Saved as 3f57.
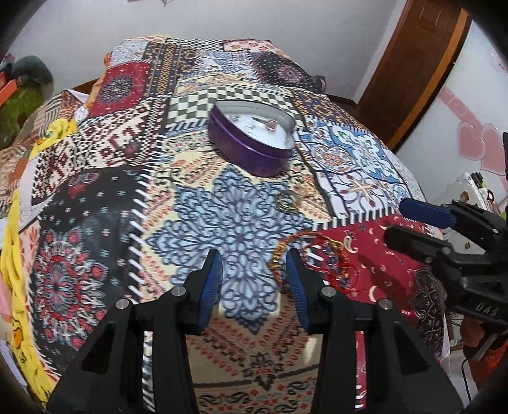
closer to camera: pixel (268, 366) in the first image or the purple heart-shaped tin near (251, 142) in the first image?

pixel (268, 366) in the first image

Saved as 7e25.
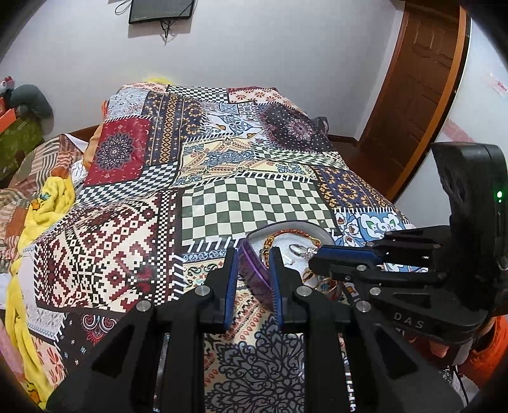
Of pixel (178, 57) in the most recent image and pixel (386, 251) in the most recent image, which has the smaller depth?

pixel (386, 251) in the most recent image

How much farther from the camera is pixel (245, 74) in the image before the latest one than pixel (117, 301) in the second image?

39.6 centimetres

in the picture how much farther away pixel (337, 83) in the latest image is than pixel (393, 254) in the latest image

131.0 centimetres

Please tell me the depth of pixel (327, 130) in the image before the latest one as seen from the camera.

29.1 centimetres

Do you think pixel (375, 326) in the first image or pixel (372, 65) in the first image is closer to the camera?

pixel (375, 326) in the first image

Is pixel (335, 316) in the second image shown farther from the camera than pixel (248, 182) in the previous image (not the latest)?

nope

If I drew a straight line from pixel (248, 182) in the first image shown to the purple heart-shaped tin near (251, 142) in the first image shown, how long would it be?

3.6 centimetres

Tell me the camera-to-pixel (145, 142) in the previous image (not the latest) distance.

20.9 centimetres

